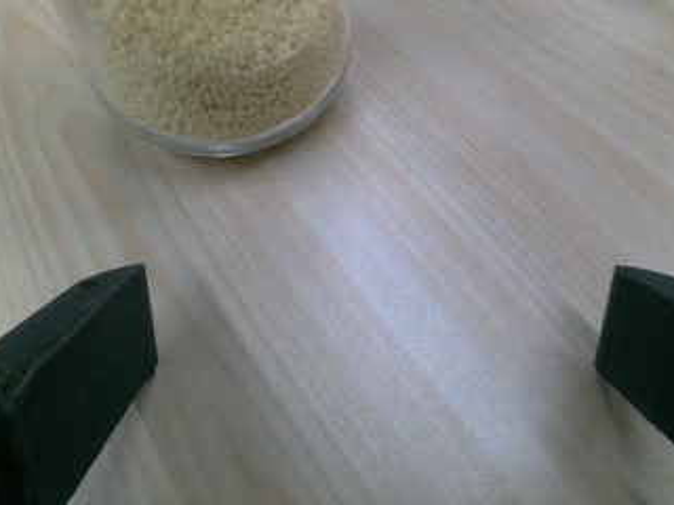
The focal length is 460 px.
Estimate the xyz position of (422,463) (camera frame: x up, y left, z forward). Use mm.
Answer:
(-53, -21, 114)

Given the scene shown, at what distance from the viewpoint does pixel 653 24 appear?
192 mm

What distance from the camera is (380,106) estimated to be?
17.0cm

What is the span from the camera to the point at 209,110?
0.457 feet

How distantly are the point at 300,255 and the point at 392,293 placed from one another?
1.20 inches

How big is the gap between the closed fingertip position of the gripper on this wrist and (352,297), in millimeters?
23

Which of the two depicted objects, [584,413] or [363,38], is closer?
[584,413]

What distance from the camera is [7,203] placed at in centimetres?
14.9

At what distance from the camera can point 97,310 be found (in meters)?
0.075

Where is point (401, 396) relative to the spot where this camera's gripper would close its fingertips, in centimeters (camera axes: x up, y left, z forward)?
(-3.0, -0.9, 0.9)

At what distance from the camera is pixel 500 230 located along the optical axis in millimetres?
146

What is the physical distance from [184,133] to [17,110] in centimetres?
7.6

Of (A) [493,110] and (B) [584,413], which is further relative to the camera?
(A) [493,110]

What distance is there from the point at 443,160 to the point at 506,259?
4.1cm

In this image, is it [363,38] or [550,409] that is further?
[363,38]

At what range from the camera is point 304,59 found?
0.142 m

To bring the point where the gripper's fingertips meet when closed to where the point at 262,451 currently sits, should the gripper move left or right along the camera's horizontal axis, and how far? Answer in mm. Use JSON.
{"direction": "left", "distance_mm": 27}

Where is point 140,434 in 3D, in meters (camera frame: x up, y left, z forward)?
(-0.042, 0.045, 0.104)

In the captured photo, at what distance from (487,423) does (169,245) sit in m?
0.106

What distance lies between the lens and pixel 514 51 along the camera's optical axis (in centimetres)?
18.4

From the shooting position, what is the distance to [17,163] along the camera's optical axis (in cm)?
15.7

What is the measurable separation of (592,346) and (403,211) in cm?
6.7

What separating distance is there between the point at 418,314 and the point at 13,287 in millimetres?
121

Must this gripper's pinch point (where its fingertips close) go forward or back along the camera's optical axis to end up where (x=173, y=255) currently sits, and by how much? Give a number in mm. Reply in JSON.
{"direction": "forward", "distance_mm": 28}

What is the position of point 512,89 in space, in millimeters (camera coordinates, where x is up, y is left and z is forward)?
(62, -67, 174)
